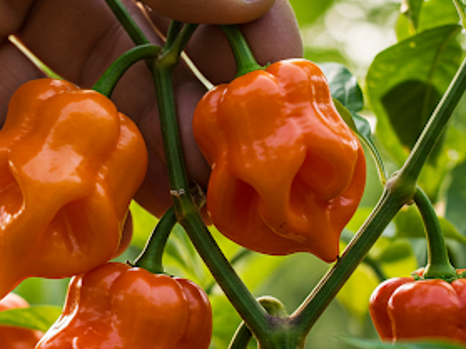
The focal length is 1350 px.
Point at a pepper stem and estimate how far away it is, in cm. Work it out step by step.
Position in the image: (433, 241)
Edge pixels: (420, 187), (445, 279)
Size in the image = √((445 - 420)² + (279 - 187)²) = 95 px
Real size ≈ 2.1 cm
Distance = focal length · real size / size in the image = 1350 · 2.1 / 95 = 29.8 cm
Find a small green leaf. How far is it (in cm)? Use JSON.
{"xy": [22, 318], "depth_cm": 33.1}
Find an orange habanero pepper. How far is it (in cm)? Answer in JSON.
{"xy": [52, 184], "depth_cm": 29.8}
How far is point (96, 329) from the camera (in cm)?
29.8
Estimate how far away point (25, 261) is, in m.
0.30
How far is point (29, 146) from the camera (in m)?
0.31
